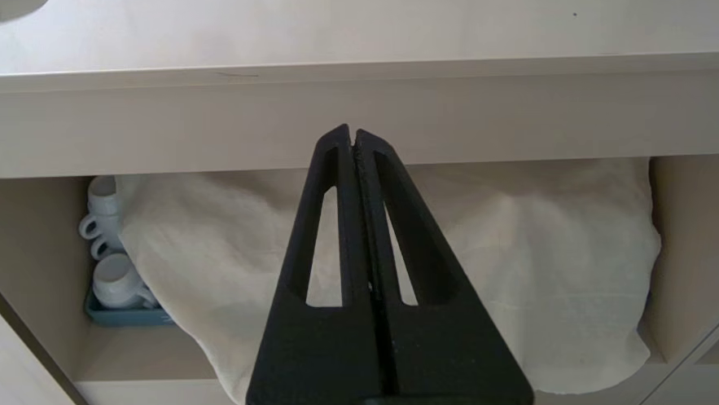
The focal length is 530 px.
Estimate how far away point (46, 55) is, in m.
0.38
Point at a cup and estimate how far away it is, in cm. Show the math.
Location: (120, 287)
Edge pixels: (101, 260), (131, 308)
Apparent span = √((131 − 101)² + (308 − 260)²) = 57 px
Actual span ≈ 7.9 cm
Distance from the camera = focal length × actual span / apparent span = 530 × 7.9 / 57 = 73.5 cm
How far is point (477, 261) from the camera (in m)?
0.66
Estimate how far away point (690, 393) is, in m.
0.76
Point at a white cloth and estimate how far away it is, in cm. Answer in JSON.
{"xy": [546, 226], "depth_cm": 64.7}
